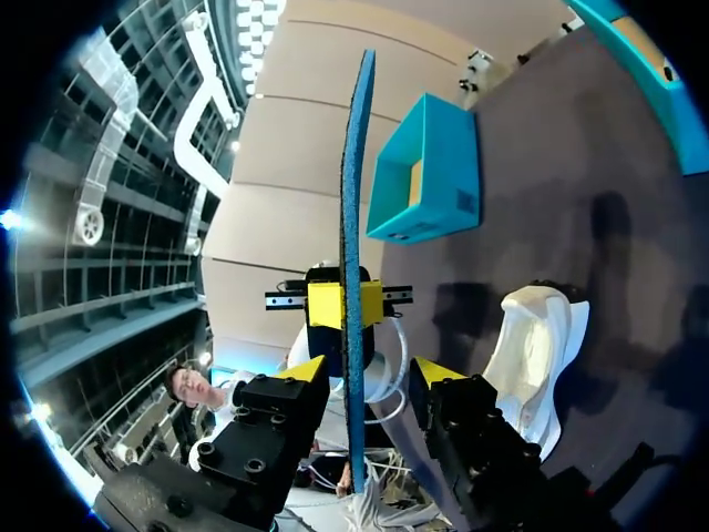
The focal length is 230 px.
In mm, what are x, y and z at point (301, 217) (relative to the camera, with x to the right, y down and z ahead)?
(-533, -430, 1740)

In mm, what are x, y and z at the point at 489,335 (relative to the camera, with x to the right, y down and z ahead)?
(208, 109, 361)

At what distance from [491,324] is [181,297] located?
7367 mm

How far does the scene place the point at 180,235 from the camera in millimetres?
4617

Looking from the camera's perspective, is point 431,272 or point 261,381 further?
point 431,272

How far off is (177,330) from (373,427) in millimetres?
7033

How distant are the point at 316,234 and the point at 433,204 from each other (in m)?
1.440

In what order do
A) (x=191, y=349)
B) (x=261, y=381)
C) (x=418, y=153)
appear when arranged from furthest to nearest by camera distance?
(x=191, y=349) → (x=418, y=153) → (x=261, y=381)

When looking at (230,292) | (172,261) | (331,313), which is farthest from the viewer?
(172,261)

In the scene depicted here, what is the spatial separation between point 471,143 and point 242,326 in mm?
1961

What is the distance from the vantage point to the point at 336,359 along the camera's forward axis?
21.7cm

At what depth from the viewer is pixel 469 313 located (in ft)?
1.394

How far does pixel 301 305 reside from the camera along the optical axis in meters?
0.196

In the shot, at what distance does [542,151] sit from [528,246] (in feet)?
0.543

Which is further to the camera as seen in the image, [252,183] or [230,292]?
[252,183]

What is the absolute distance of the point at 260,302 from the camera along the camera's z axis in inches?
64.16

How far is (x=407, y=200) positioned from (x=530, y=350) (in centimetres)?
64.4

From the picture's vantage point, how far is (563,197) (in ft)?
0.774

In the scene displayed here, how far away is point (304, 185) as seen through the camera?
71.44 inches

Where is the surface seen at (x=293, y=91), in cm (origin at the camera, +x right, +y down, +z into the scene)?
(-63.8, -150.3, 142.6)

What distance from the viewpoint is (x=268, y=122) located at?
1.512m

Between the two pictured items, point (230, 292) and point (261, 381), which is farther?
point (230, 292)

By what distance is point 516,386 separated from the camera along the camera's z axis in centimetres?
24.3
